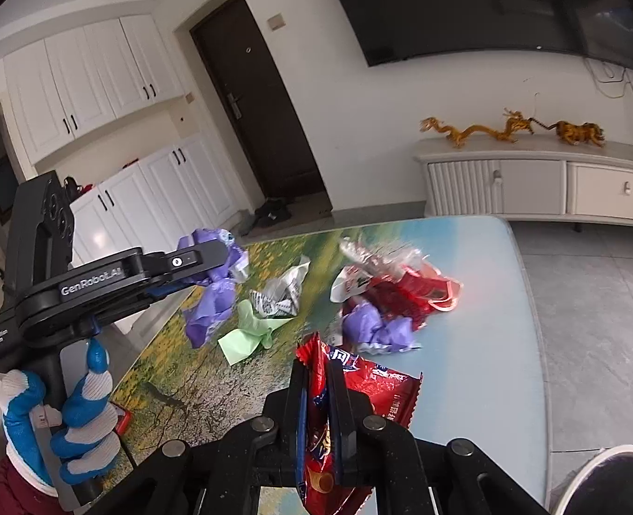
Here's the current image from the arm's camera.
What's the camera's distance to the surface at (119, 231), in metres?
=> 1.583 m
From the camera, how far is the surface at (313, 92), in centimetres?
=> 131.5 cm
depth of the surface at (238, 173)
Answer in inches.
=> 93.4 in
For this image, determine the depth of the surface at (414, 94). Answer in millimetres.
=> 1102 mm
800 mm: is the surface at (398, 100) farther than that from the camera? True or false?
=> true
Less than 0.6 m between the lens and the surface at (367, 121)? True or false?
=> false
